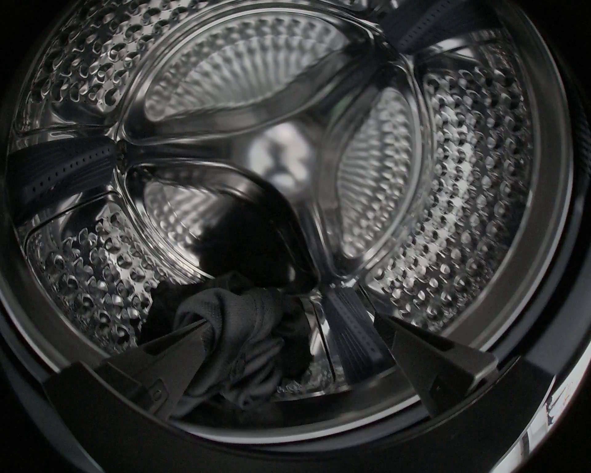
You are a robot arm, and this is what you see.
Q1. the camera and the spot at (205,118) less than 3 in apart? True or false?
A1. false

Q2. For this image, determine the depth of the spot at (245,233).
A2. 9.2 in

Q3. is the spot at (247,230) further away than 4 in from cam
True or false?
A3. true

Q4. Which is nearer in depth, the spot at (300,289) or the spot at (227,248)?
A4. the spot at (227,248)

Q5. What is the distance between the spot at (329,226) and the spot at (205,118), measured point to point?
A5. 8.7 in

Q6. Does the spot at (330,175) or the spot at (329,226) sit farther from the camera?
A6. the spot at (329,226)

